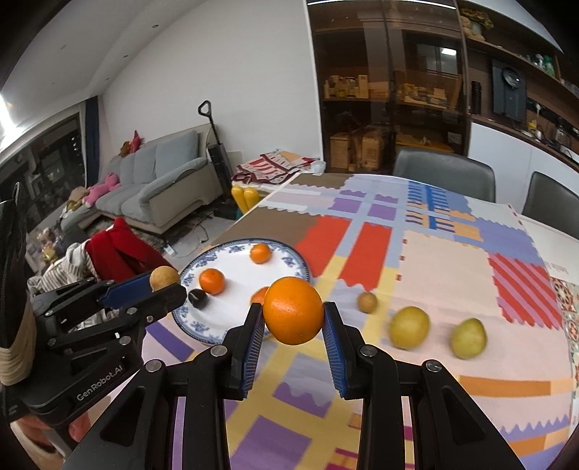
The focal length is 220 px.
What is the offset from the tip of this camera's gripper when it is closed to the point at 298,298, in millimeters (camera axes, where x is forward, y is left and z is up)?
(-24, -1, 13)

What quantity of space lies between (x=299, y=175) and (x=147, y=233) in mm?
2045

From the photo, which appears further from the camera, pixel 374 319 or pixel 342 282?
pixel 342 282

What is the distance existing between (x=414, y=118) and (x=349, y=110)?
386mm

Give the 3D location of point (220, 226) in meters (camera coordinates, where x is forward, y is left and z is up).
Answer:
(1.941, 0.655, 0.205)

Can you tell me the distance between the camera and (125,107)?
2.155 m

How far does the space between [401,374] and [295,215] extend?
445mm

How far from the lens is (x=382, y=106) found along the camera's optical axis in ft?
3.233

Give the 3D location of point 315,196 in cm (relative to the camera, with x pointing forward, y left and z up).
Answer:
(55.9, -5.8, 13.6)

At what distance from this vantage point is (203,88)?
1593 mm

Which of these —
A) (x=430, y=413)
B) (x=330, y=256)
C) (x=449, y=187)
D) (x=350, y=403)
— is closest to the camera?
(x=430, y=413)

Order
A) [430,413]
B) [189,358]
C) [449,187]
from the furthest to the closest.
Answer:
[449,187], [189,358], [430,413]

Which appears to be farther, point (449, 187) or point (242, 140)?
point (242, 140)

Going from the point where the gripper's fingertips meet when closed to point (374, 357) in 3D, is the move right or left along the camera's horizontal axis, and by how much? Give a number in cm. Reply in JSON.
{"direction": "right", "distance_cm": 3.0}

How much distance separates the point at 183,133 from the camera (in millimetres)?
1881

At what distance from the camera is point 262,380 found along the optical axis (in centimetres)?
21.6

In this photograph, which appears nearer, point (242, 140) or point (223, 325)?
point (223, 325)

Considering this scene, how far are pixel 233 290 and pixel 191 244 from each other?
164.5 cm

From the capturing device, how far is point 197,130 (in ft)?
6.044

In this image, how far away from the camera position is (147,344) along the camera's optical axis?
10.03 inches

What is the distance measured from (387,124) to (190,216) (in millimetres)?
1992

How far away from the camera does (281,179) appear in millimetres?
1326

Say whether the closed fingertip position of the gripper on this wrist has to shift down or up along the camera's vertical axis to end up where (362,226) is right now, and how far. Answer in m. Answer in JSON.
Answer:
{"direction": "up", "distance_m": 0.083}

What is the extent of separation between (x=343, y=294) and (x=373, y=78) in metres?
1.228

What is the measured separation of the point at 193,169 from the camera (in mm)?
1753

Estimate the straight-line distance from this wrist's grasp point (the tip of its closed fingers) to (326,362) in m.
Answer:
0.138

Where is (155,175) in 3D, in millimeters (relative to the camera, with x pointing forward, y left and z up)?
(2206, 1657, 889)
